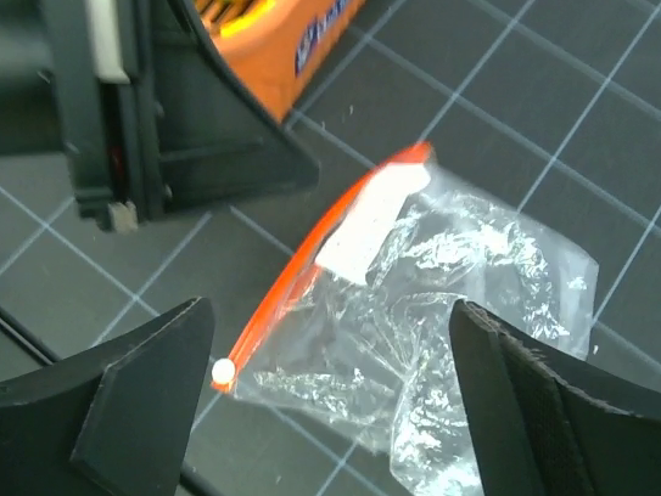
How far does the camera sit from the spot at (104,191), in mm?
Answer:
147 millimetres
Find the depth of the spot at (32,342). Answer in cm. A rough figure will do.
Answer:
38 centimetres
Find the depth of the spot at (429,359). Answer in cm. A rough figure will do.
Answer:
39 centimetres
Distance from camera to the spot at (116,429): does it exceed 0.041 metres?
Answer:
Yes
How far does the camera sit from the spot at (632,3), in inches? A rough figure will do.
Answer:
19 inches
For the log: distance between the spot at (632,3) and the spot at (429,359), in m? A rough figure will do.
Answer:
0.43 metres
